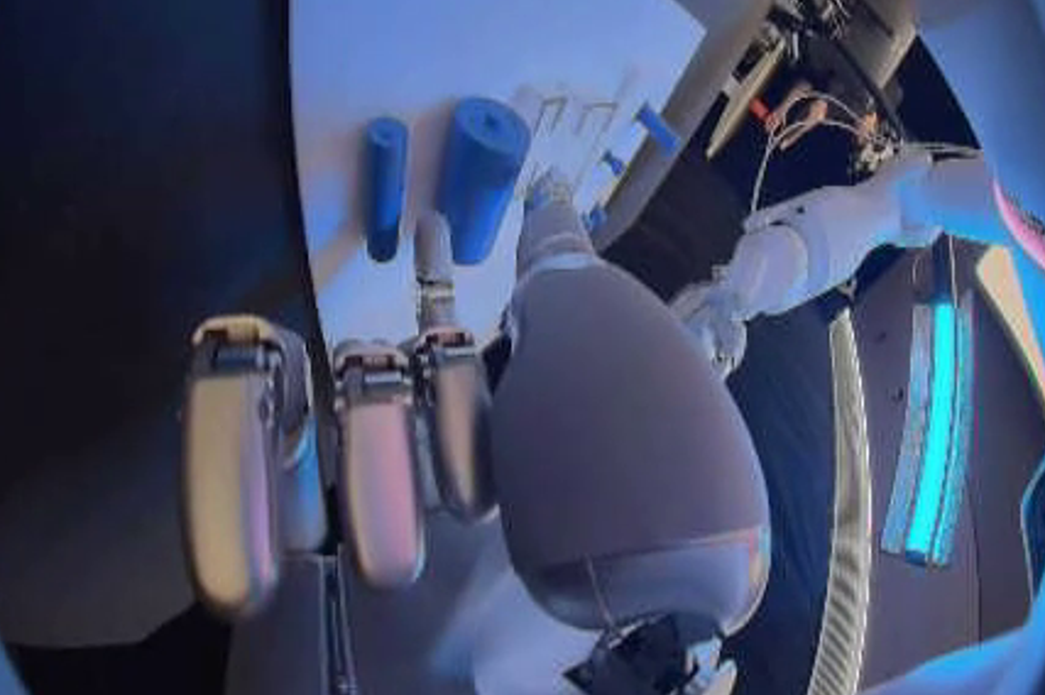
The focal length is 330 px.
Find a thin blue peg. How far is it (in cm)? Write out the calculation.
Position in the image: (387, 184)
Edge pixels: (386, 118), (386, 260)
Size in the image = 260 - 118 = 142 px
True size ≈ 4.7 cm
Depth = focal length * true size / size in the image = 330 * 4.7 / 142 = 10.9 cm
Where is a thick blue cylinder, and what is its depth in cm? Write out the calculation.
Position in the image: (480, 177)
Edge pixels: (442, 171), (512, 194)
Size in the image = sqrt((512 - 442)^2 + (194 - 171)^2) = 74 px
True size ≈ 3.0 cm
Depth = focal length * true size / size in the image = 330 * 3.0 / 74 = 13.4 cm
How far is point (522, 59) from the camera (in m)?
0.134
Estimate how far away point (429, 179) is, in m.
0.146
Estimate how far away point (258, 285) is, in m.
0.108
